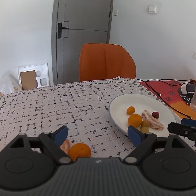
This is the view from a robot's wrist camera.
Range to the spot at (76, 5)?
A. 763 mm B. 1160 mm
B.
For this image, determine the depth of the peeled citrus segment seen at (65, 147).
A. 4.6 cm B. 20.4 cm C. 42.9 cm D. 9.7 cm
B.
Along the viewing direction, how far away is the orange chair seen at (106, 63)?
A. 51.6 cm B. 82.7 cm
B.
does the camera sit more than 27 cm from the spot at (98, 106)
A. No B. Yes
B.
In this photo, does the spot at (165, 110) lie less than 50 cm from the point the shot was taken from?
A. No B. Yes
B.
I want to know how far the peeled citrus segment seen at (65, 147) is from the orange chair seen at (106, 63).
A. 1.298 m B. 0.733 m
B.
